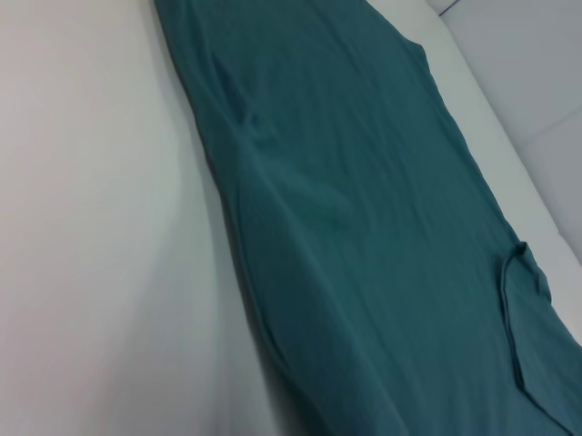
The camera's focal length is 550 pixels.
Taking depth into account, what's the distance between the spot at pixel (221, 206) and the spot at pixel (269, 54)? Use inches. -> 7.1
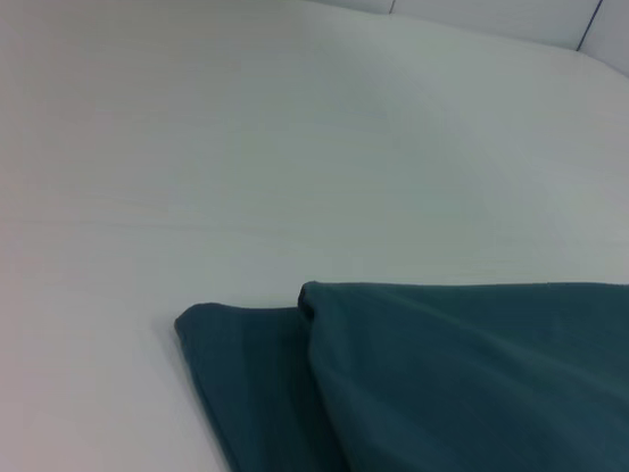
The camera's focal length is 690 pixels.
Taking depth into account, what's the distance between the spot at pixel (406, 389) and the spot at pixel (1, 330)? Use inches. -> 7.0
